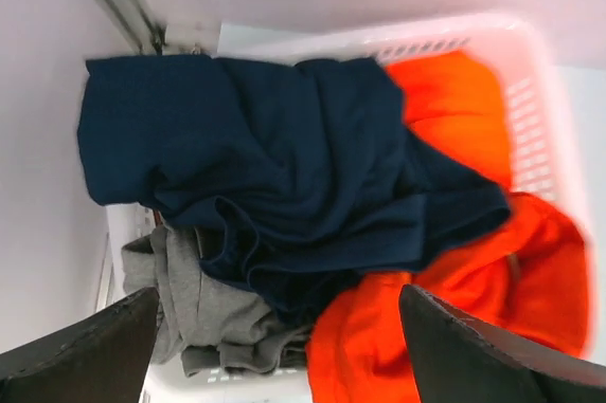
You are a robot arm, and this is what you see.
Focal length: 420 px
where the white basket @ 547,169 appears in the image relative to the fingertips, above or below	Above
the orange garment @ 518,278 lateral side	Right
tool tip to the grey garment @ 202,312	15.5 centimetres
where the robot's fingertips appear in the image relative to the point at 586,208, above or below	Below
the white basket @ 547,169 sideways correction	Right 20.5 centimetres
